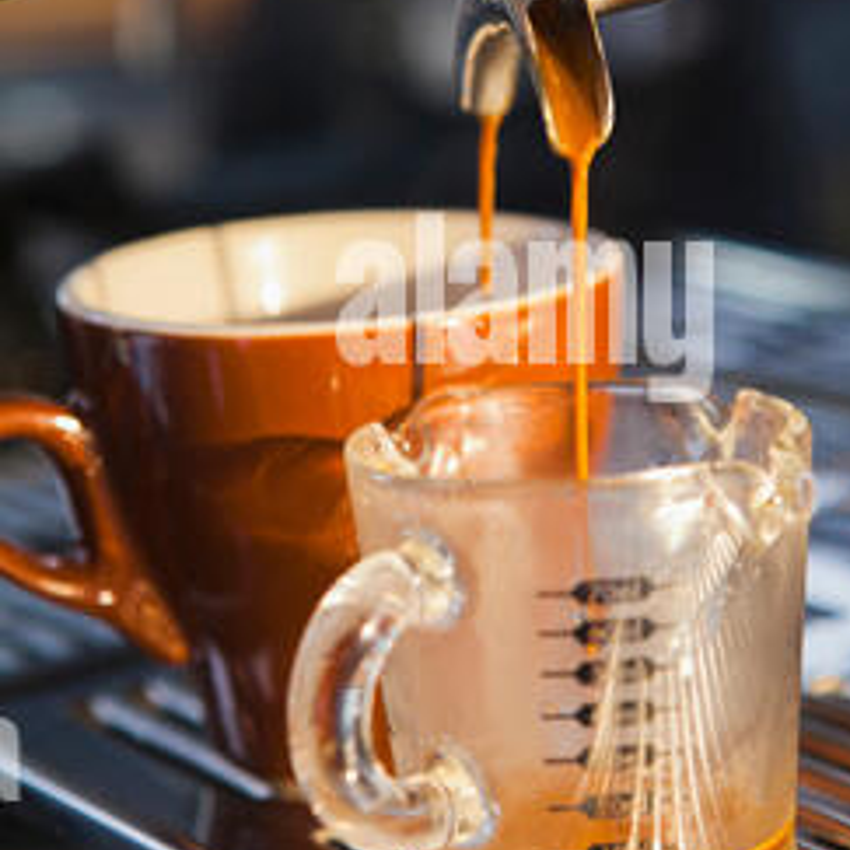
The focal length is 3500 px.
**Question:** What's the depth to the chrome portafilter spout at (533, 47)? I need it in cm. Format: JSON
**Answer:** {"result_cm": 45.1}

**Question:** length the stream of espresso at (578, 218) please
I need it in cm. Format: JSON
**Answer:** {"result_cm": 5.7}

**Question:** In this picture, how far from the camera is the cup handle at (351, 711)? I need it in cm. Format: JSON
**Answer:** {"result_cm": 43.4}

